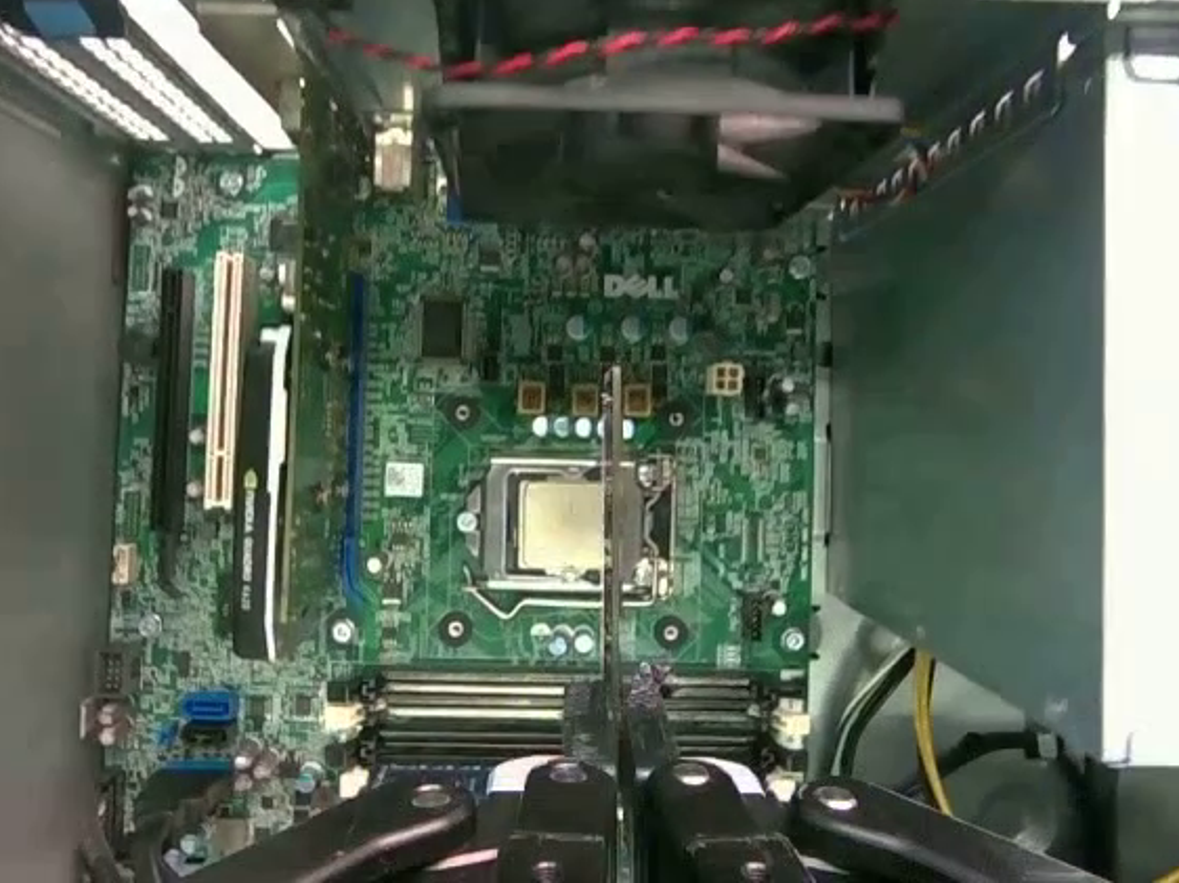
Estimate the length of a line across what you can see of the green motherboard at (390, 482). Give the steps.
Actual size ≈ 24.3 cm
Endpoints: (118, 462), (809, 515)
Size in the image = sqrt((809 - 118)^2 + (515 - 462)^2) = 693 px
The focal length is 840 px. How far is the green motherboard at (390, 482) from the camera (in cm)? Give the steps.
Distance = focal length * actual size / size in the image = 840 * 24.3 / 693 = 29.5 cm
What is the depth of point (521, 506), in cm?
28.7
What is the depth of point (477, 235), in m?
0.296
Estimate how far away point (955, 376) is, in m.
0.214
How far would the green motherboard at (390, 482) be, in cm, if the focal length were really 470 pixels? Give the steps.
Distance = focal length * actual size / size in the image = 470 * 24.3 / 693 = 16.5 cm
